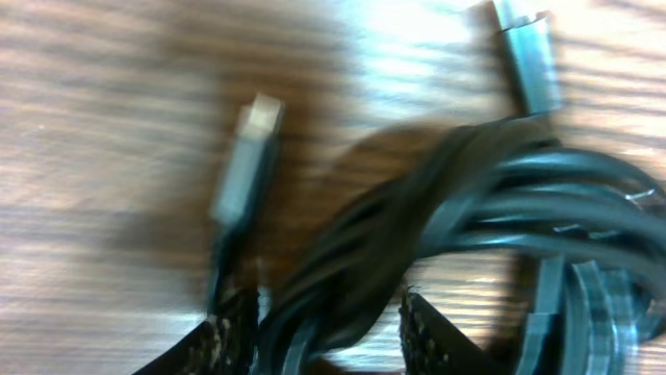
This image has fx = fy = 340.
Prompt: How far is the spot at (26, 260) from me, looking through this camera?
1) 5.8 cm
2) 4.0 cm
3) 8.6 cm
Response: 3

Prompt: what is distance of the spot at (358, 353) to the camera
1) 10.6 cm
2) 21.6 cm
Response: 1

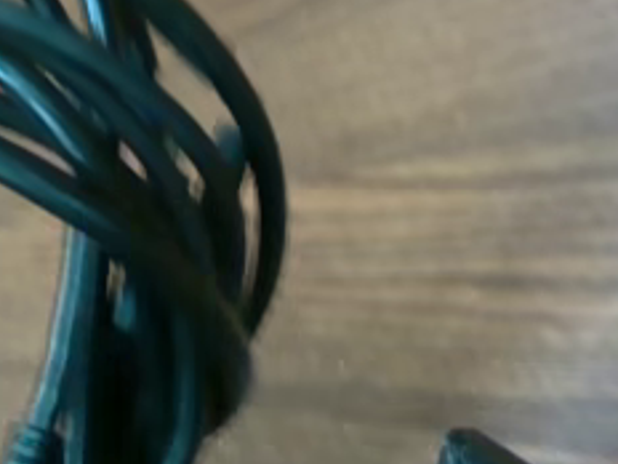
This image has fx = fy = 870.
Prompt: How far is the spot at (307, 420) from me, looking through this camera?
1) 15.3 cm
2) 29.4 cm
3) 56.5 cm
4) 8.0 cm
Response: 2

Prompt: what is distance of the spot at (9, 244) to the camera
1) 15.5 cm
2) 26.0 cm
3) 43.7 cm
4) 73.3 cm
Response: 3

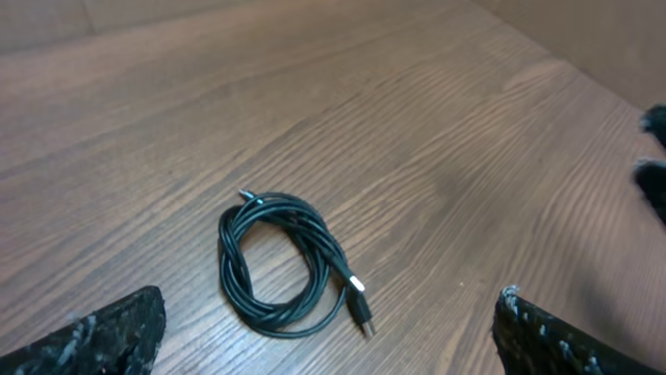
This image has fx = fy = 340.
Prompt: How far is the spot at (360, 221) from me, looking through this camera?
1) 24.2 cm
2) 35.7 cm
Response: 2

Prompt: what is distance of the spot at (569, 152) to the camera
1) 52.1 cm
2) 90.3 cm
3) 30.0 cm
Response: 1

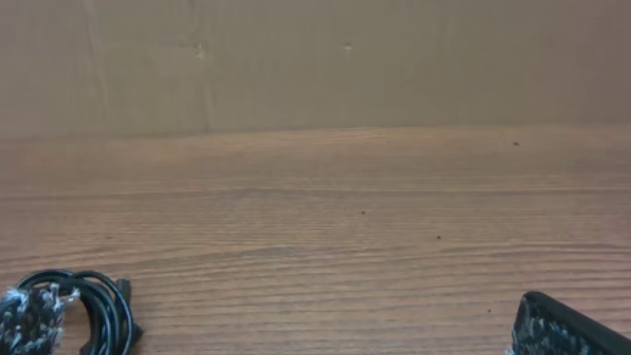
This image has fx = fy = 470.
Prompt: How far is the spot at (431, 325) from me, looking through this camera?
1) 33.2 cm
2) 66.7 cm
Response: 1

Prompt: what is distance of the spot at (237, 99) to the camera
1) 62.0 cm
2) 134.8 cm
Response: 1

